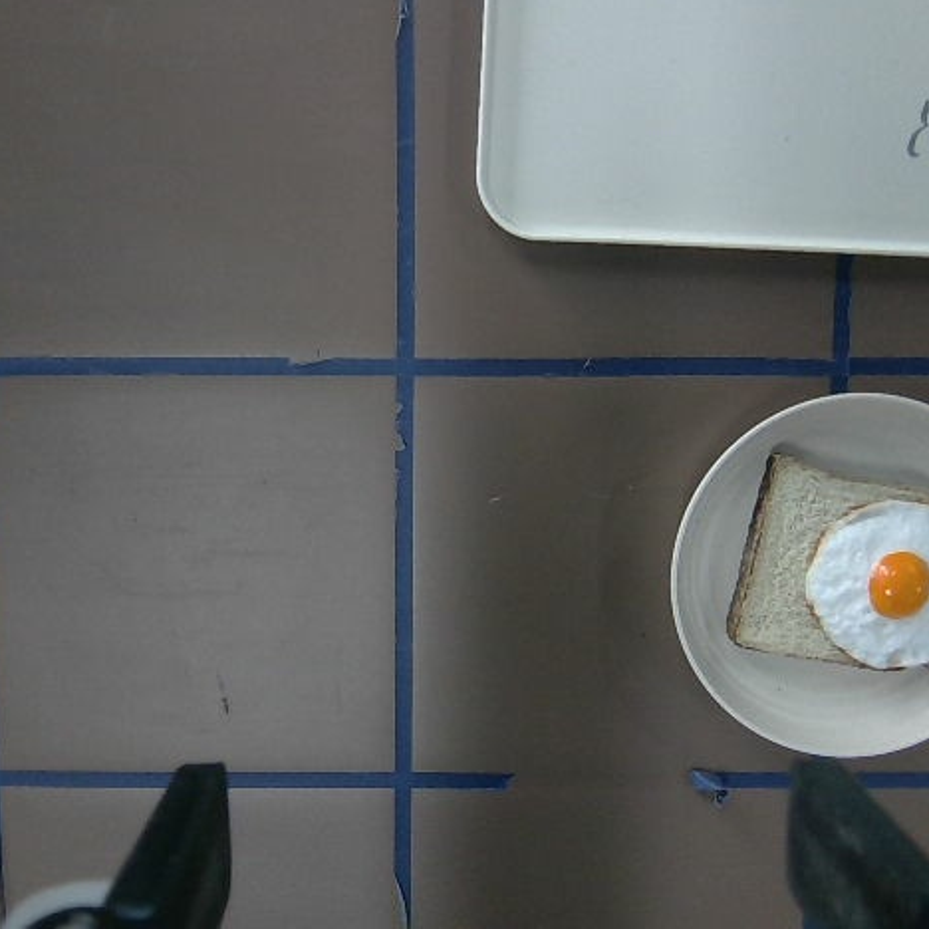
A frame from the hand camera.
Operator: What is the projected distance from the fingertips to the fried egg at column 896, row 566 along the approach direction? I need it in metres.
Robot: Roughly 0.327m ahead of the tips.
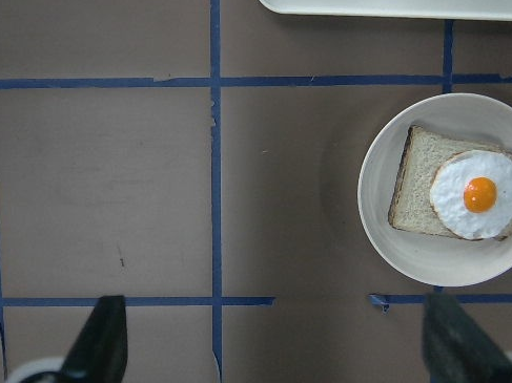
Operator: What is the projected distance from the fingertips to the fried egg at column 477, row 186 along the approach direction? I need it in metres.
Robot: Roughly 0.325m ahead of the tips.
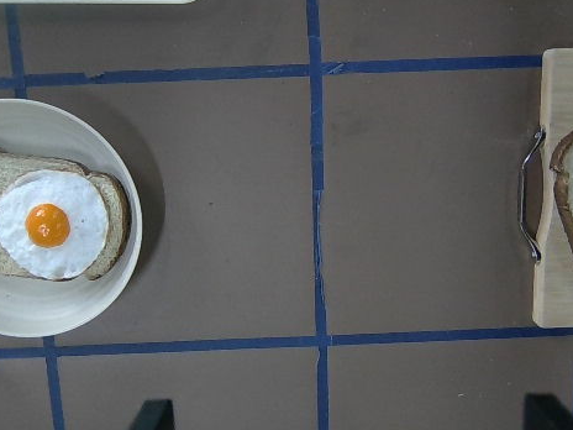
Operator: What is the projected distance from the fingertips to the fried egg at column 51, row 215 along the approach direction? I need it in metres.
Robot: Roughly 0.308m ahead of the tips.
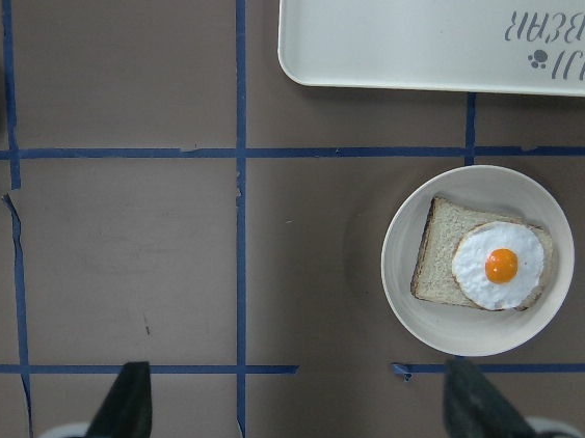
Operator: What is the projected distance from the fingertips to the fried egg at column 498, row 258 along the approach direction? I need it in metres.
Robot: Roughly 0.325m ahead of the tips.
